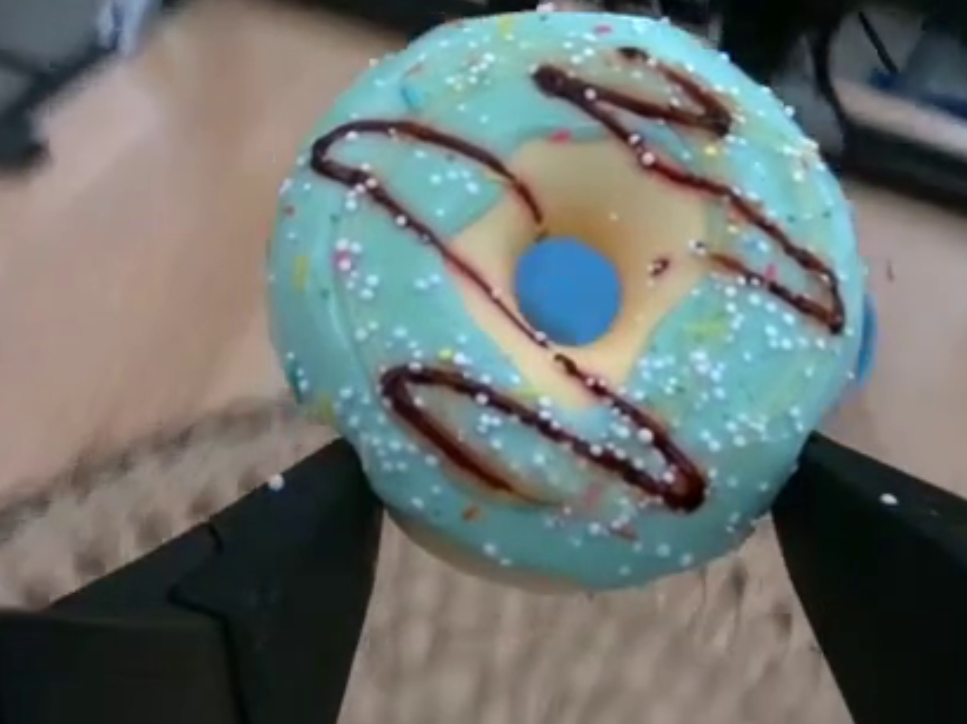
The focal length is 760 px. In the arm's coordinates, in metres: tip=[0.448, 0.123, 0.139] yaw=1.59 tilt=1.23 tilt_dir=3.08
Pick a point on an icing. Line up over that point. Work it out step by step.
Icing: at (591, 459)
Spot straight below the gripper: (578, 455)
Offset right in the picture ≈ -0.004 m
Offset up in the picture ≈ -0.016 m
Picture right, in the arm's axes = (cos(yaw), sin(yaw)) = (cos(1.59), sin(1.59)) = (-0.019, 1.000)
Picture up, in the arm's axes = (-sin(yaw), cos(yaw)) = (-1.000, -0.019)
Move = offset right × picture right + offset up × picture up = -0.004 × (-0.019, 1.000) + (-0.016) × (-1.000, -0.019) = (0.016, -0.004) m
Target = tip + move = (0.448, 0.123) + (0.016, -0.004) = (0.464, 0.119) m
Length of the move = √(0.016² + (-0.004)²) = 0.016 m
Lined up before moving (within 0.02 m)? 0.016 < 0.02, so yes
